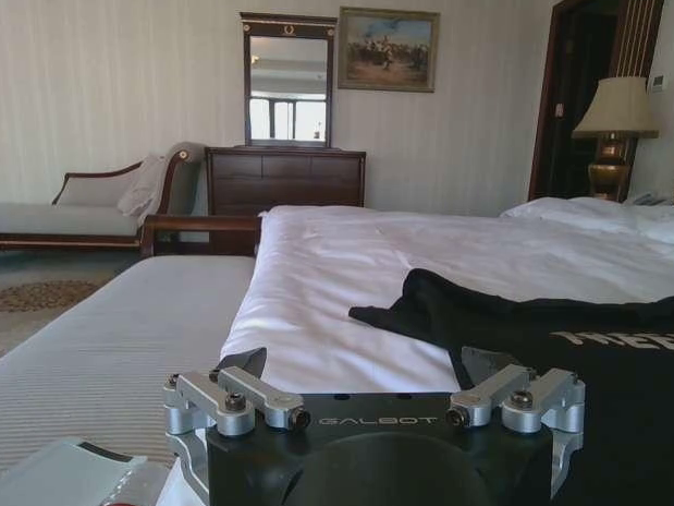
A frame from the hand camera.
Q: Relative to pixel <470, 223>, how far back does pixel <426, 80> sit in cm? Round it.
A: 210
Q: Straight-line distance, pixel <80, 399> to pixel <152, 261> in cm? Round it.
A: 94
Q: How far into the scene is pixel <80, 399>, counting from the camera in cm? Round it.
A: 67
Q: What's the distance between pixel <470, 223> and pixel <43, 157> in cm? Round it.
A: 350
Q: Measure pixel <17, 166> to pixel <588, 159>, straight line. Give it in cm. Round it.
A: 467
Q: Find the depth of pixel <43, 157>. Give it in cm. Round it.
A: 345
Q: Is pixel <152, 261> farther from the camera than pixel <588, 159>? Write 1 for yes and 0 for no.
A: 0
